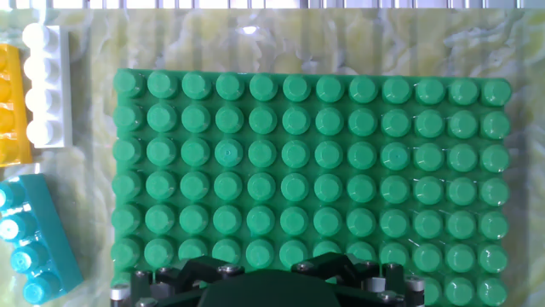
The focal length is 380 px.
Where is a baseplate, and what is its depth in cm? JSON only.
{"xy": [284, 167], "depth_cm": 37.0}
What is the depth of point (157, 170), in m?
0.37
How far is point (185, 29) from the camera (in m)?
0.42
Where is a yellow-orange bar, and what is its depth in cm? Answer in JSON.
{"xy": [14, 141], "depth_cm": 39.8}
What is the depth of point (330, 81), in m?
0.36
